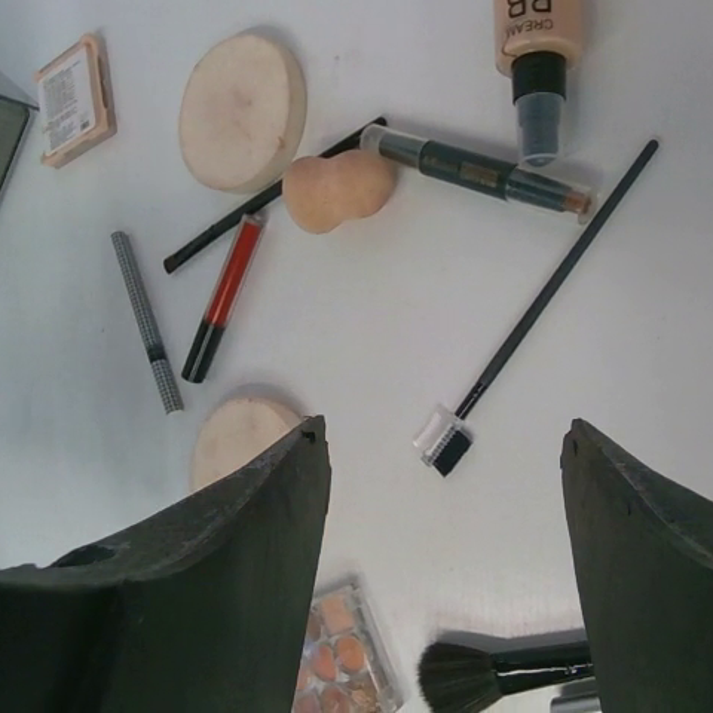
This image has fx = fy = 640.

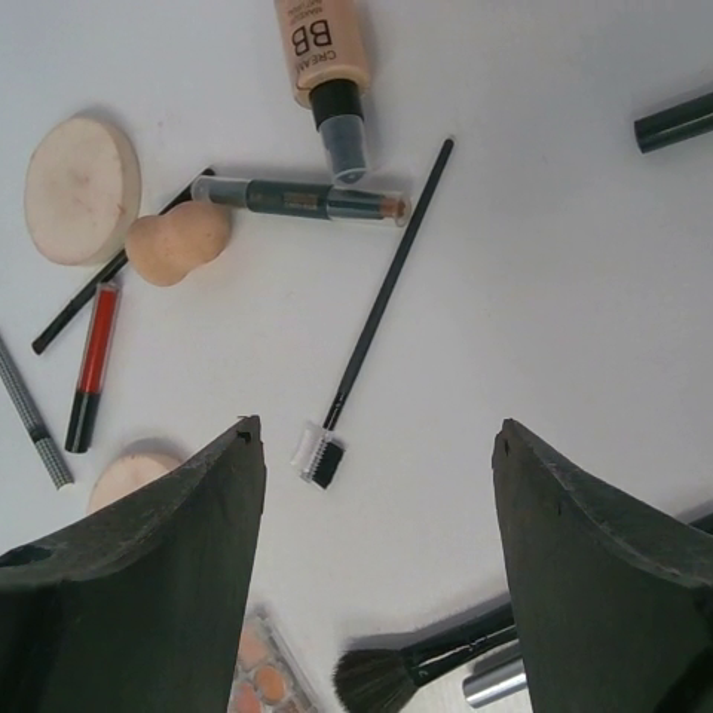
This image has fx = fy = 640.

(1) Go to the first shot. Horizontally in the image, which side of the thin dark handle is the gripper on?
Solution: Left.
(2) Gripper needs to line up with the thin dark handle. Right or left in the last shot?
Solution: Left.
